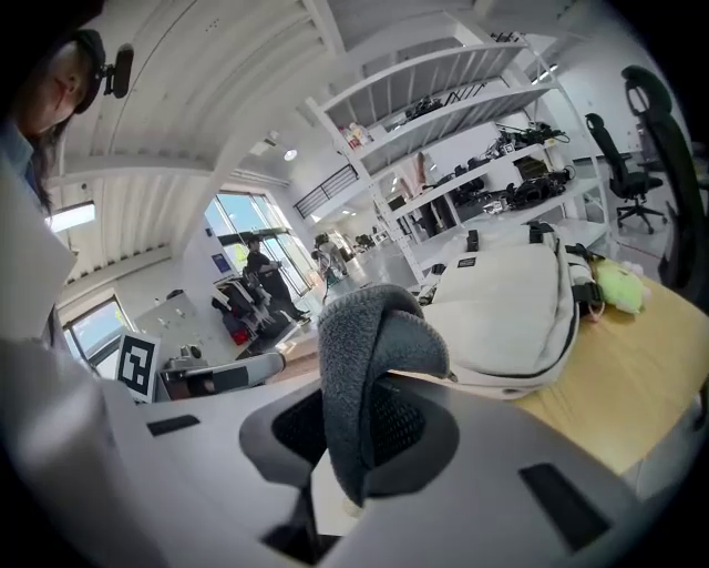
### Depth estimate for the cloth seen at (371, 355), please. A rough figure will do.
Approximately 8cm.

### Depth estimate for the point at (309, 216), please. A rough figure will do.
Approximately 676cm.

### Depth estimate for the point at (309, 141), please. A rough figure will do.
Approximately 503cm.

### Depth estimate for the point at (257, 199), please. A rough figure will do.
Approximately 535cm.

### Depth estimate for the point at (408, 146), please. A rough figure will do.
Approximately 106cm.

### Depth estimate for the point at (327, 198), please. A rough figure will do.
Approximately 634cm.

